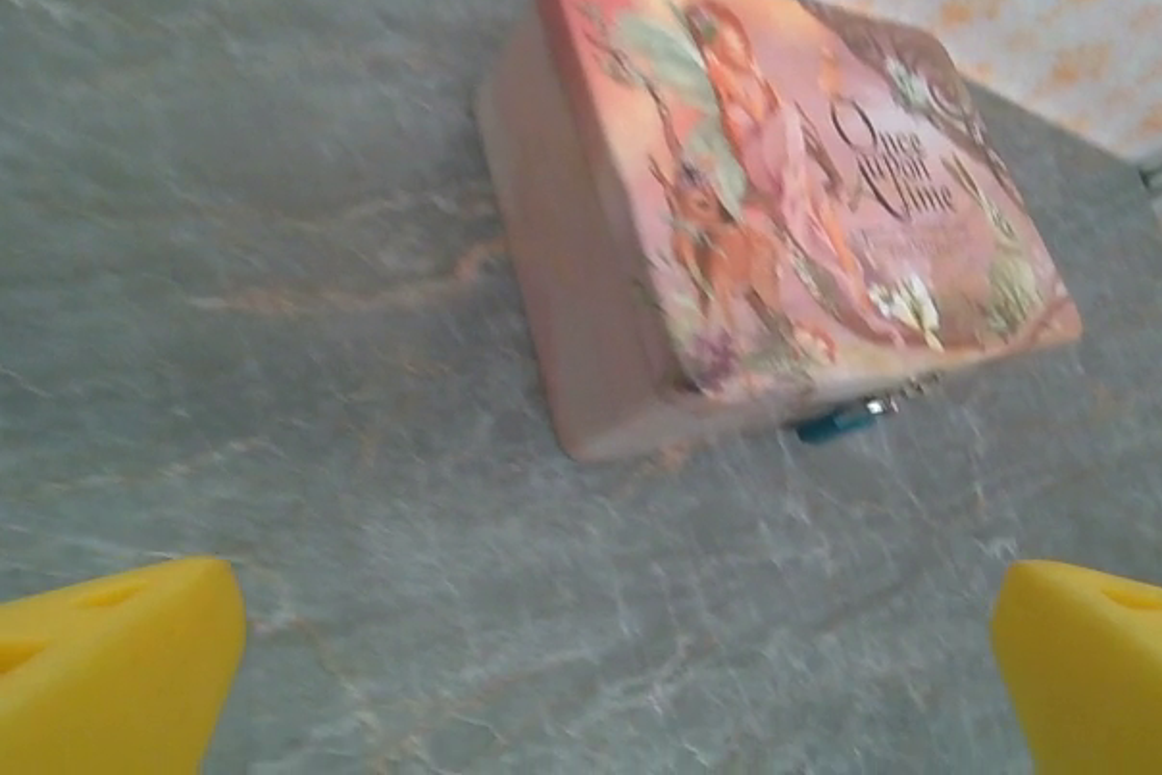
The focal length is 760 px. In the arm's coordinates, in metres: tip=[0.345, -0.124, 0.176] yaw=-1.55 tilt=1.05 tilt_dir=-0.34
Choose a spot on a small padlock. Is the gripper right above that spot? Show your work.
Small padlock: at (841, 420)
Where the gripper would land: (321, 667)
Offset right in the image ≈ 0.182 m
Offset up in the image ≈ 0.096 m
Image right, in the arm's axes = (cos(yaw), sin(yaw)) = (cos(-1.55), sin(-1.55)) = (0.021, -1.000)
Image up, in the arm's axes = (-sin(yaw), cos(yaw)) = (1.000, 0.021)
Move = offset right × image right + offset up × image up = 0.182 × (0.021, -1.000) + 0.096 × (1.000, 0.021) = (0.100, -0.180) m
Target = tip + move = (0.345, -0.124) + (0.100, -0.180) = (0.445, -0.304) m
Distance to move = √(0.100² + (-0.180)²) = 0.206 m
Lined up (within 0.02 m)? 0.206 ≥ 0.02, so no
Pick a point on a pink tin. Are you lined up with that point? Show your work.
Pink tin: at (770, 218)
Where the gripper would land: (321, 667)
Offset right in the image ≈ 0.111 m
Offset up in the image ≈ 0.144 m
Image right, in the arm's axes = (cos(yaw), sin(yaw)) = (cos(-1.55), sin(-1.55)) = (0.021, -1.000)
Image up, in the arm's axes = (-sin(yaw), cos(yaw)) = (1.000, 0.021)
Move = offset right × image right + offset up × image up = 0.111 × (0.021, -1.000) + 0.144 × (1.000, 0.021) = (0.146, -0.108) m
Target = tip + move = (0.345, -0.124) + (0.146, -0.108) = (0.491, -0.232) m
Distance to move = √(0.146² + (-0.108)²) = 0.182 m
Lined up (within 0.02 m)? 0.182 ≥ 0.02, so no
